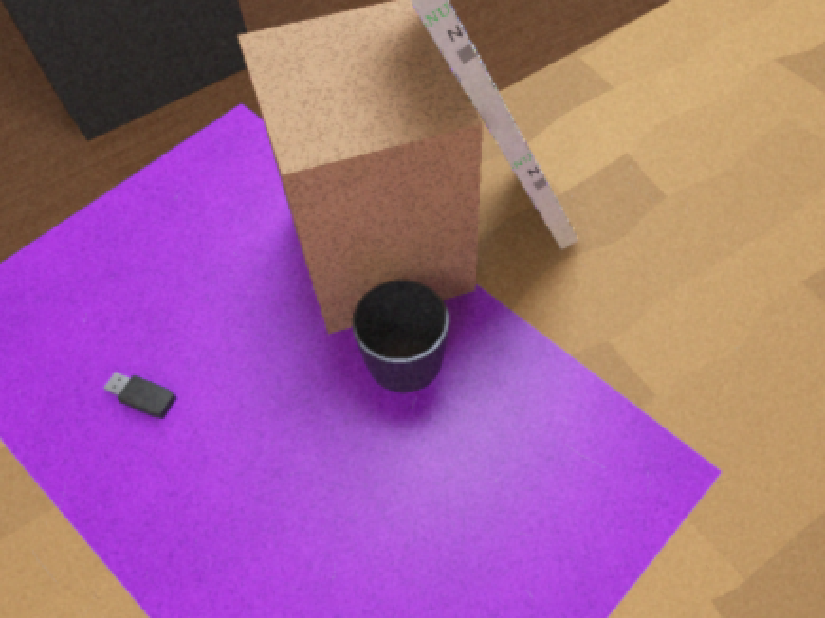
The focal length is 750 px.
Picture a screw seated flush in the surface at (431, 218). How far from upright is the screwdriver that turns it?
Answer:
90 deg
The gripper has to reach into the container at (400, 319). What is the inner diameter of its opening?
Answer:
5 cm
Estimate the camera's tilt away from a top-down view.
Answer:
32 deg
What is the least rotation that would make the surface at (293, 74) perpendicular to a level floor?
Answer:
90 deg
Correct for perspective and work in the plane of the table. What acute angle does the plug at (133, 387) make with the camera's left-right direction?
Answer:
25 deg
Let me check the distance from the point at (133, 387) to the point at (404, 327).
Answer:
17 cm
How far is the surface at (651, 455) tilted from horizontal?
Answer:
0 deg
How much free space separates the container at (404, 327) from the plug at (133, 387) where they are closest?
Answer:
11 cm
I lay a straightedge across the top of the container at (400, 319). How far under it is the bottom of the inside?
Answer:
4 cm
